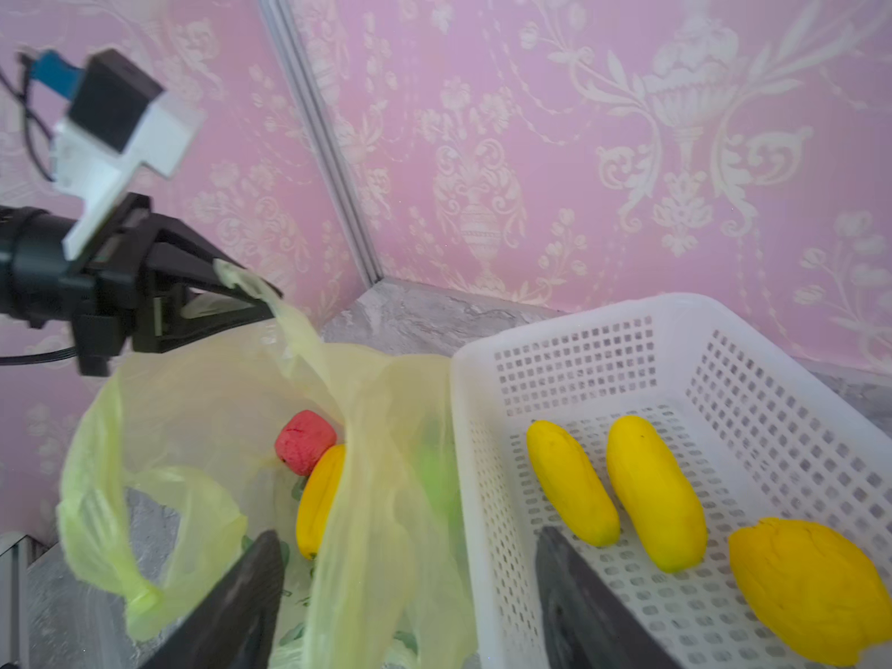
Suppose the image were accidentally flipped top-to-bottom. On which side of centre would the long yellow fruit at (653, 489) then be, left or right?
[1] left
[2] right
2
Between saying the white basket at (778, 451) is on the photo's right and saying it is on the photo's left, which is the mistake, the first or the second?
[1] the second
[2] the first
1
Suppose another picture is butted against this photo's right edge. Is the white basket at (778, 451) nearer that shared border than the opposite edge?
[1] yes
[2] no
1
